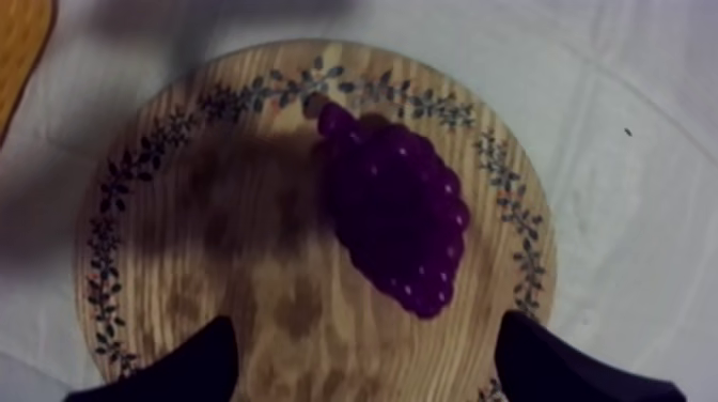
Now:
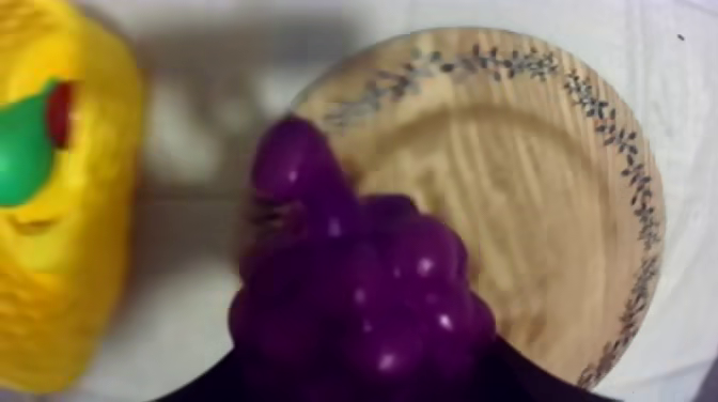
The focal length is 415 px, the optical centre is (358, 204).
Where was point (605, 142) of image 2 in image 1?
[503, 217]
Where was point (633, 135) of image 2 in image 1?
[538, 219]
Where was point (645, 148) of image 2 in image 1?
[548, 237]
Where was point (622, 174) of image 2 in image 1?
[513, 257]
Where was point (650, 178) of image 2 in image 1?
[544, 270]
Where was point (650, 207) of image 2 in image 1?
[534, 302]
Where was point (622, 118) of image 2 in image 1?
[531, 198]
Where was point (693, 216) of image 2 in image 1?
[586, 318]
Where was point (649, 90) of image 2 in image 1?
[573, 176]
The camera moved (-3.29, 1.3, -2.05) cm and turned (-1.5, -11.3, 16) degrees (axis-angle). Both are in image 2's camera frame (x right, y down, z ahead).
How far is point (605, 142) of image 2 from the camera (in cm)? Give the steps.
In image 1: (503, 217)
Lens distortion: too large to triangulate
Depth: about 23.9 cm
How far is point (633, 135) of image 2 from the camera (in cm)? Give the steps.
In image 1: (538, 219)
Lens distortion: too large to triangulate
Depth: about 23.8 cm
